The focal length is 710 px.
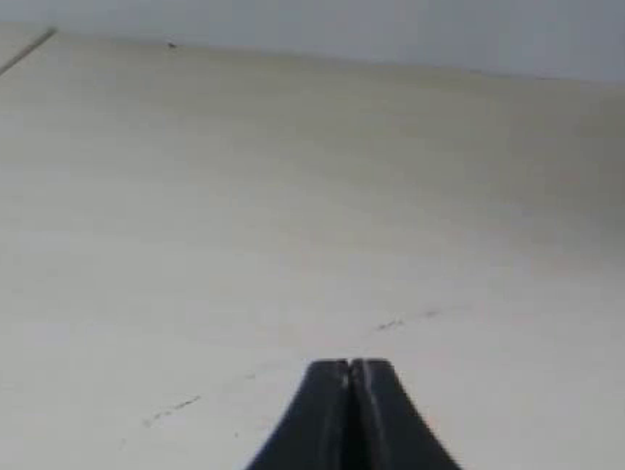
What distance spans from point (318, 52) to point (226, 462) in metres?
0.454

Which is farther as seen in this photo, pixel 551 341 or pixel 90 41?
pixel 90 41

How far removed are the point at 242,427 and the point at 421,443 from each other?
25.8 cm

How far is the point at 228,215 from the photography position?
47.0 centimetres

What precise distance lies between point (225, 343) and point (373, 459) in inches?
11.73

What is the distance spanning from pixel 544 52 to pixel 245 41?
0.279 meters

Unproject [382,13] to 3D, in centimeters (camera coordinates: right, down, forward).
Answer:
(6.3, -20.1, 64.3)

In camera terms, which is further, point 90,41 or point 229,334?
point 90,41

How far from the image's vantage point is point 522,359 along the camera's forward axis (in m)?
0.369

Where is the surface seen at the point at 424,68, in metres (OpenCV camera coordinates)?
(0.105, -0.156, 0.666)

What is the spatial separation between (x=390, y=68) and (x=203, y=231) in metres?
0.295

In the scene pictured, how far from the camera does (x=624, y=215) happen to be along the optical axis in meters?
0.475

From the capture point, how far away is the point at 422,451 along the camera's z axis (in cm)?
8.6

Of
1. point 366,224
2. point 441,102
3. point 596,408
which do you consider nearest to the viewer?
point 596,408

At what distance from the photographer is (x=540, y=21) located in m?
0.620

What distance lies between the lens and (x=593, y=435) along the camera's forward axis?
1.083 feet

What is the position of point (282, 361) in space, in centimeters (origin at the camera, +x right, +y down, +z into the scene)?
(-1.5, 6.5, 36.6)

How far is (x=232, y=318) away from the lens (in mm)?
393

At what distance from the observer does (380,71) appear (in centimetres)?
66.1

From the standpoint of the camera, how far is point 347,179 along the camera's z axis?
1.667 feet

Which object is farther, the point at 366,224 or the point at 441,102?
the point at 441,102

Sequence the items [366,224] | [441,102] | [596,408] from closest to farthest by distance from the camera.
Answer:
[596,408] → [366,224] → [441,102]

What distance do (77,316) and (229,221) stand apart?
0.379 ft
